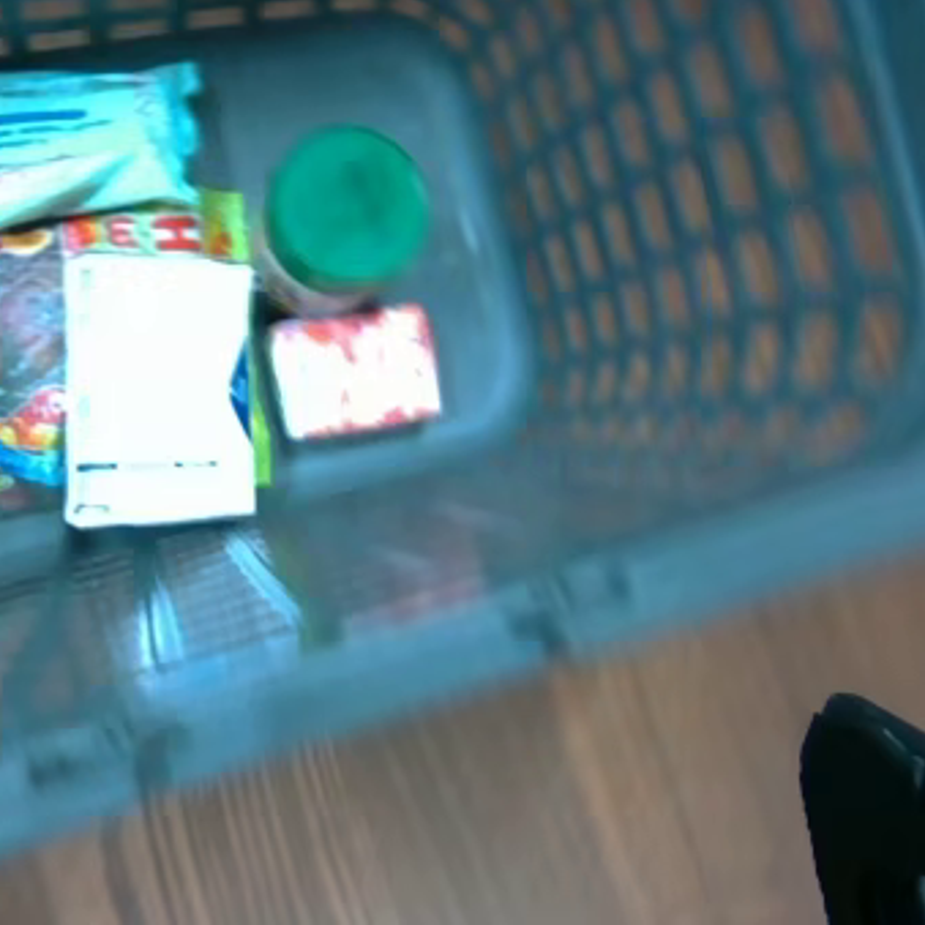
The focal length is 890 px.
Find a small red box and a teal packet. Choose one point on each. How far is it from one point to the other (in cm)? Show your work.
Small red box: pixel (353, 375), depth ≈ 41.2 cm
Teal packet: pixel (50, 143), depth ≈ 37.8 cm
Offset in the image plane ≈ 16.2 cm
Depth offset = 41.2 - 37.8 = 3.4 cm
Straight-line distance = √(offset in the image plane² + depth offset²) = √(16.2² + 3.4²) = 16.6 cm
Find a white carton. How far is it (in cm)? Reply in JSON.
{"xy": [156, 388], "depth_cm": 37.3}
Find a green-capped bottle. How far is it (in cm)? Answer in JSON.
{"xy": [350, 203], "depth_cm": 36.0}
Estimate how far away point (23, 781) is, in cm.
16.7
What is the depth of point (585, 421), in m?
0.390
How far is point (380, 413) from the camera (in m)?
0.413
